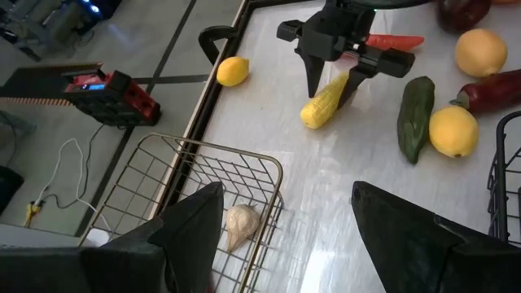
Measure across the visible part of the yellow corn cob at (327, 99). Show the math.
Real size ≈ 3.4 cm
Edges: (320, 92), (335, 107)
Size in pixels = √((335 - 320)² + (107 - 92)²) = 21 px
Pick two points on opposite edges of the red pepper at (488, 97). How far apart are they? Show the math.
Real size ≈ 4.2 cm
Edges: (483, 79), (492, 110)
Size in pixels = √((492 - 483)² + (110 - 79)²) = 32 px
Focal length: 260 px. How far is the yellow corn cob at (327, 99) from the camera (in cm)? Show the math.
Distance from the camera = focal length · real size / size in pixels = 260 · 3.4 / 21 = 42.1 cm
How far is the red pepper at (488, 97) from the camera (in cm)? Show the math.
Distance from the camera = focal length · real size / size in pixels = 260 · 4.2 / 32 = 34.1 cm
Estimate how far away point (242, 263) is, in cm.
37.1
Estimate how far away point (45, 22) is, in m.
2.77
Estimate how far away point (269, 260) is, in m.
0.36
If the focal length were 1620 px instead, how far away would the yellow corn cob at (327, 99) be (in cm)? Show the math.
Distance from the camera = focal length · real size / size in pixels = 1620 · 3.4 / 21 = 262.3 cm
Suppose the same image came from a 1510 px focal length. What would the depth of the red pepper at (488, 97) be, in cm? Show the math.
Distance from the camera = focal length · real size / size in pixels = 1510 · 4.2 / 32 = 198.2 cm
